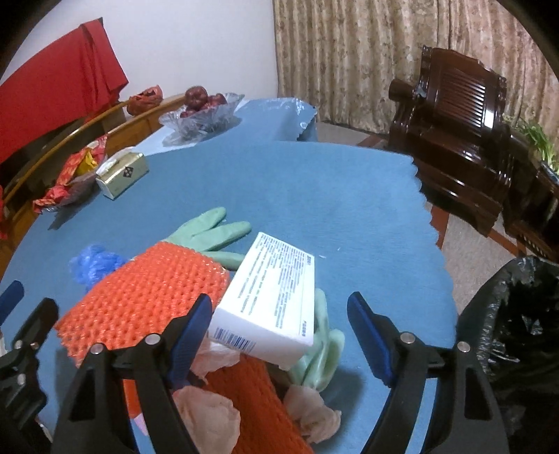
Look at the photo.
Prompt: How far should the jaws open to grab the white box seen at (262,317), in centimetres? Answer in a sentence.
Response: The width of the white box seen at (262,317) is 5.4 cm.

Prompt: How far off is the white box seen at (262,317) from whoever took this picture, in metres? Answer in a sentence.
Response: From the lens, the white box seen at (262,317) is about 0.107 m away.

